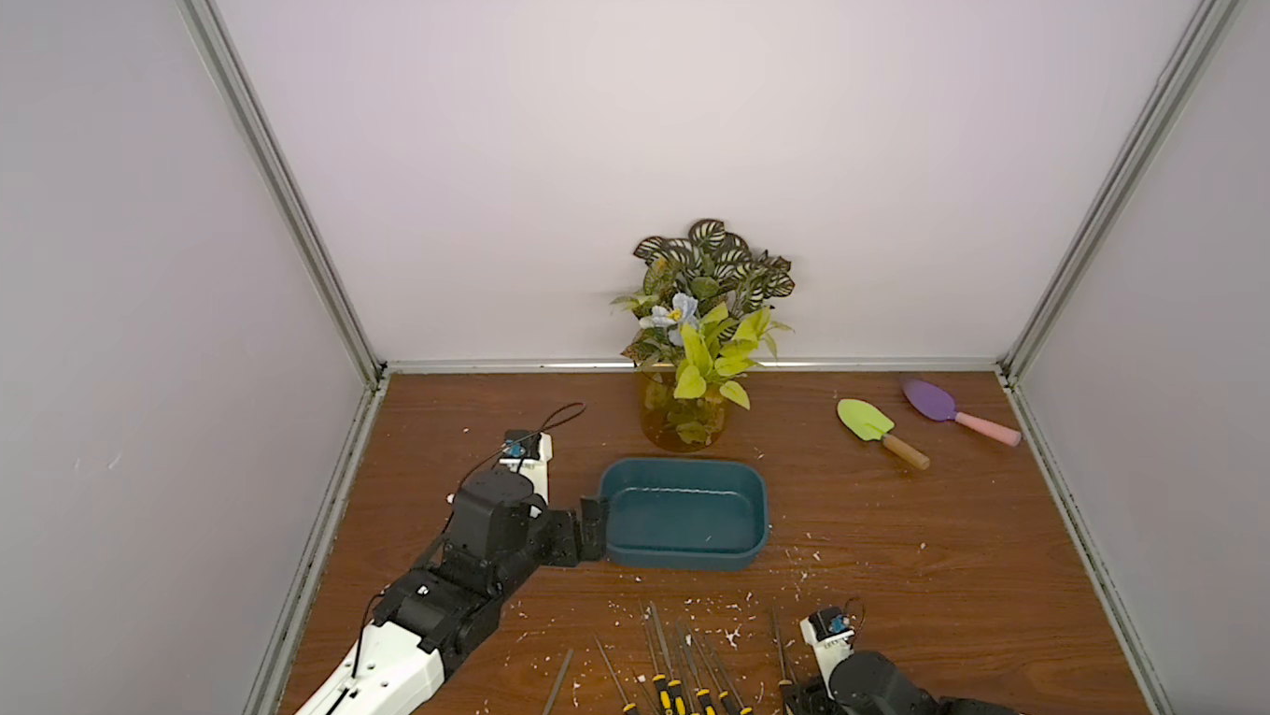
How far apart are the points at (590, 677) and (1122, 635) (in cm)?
75.6
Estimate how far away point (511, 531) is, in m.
0.592
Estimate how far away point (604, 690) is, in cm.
87.2
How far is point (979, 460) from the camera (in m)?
1.119
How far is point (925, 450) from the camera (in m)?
1.108
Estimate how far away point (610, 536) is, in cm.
102.0
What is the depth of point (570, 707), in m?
0.861
